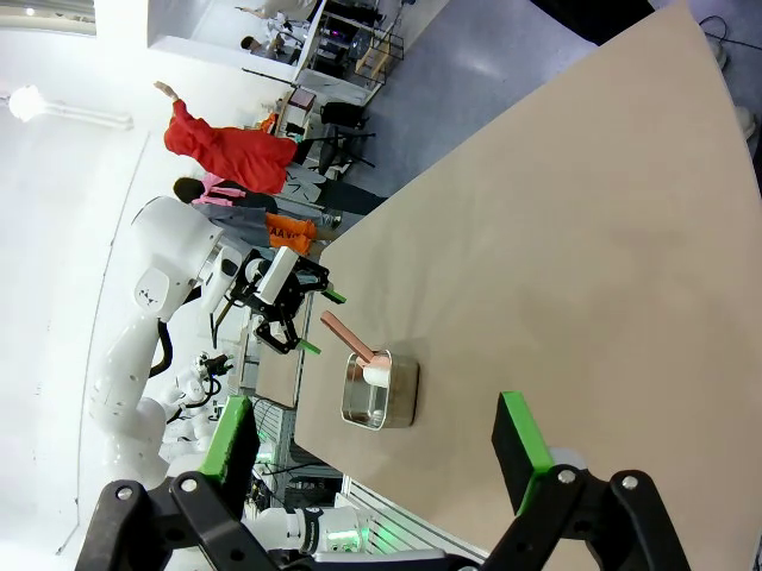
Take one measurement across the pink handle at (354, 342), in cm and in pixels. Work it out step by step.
True span ≈ 10.6 cm
Edge pixels: (323, 314), (372, 359)
Span in pixels = √((372 − 323)² + (359 − 314)²) = 67 px
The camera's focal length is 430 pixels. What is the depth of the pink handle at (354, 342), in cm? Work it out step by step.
Distance = focal length × true span ÷ span in pixels = 430 × 10.6 ÷ 67 = 68.0 cm
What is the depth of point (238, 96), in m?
4.126
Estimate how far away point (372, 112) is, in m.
4.073
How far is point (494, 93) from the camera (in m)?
2.139
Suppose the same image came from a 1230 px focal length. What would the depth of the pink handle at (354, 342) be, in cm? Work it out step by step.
Distance = focal length × true span ÷ span in pixels = 1230 × 10.6 ÷ 67 = 194.6 cm
